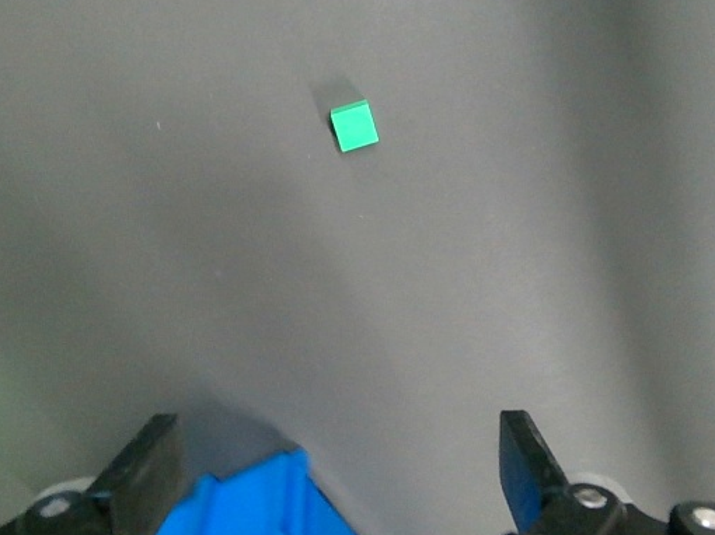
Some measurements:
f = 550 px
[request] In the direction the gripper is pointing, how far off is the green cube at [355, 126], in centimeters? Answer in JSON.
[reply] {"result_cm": 34.0}
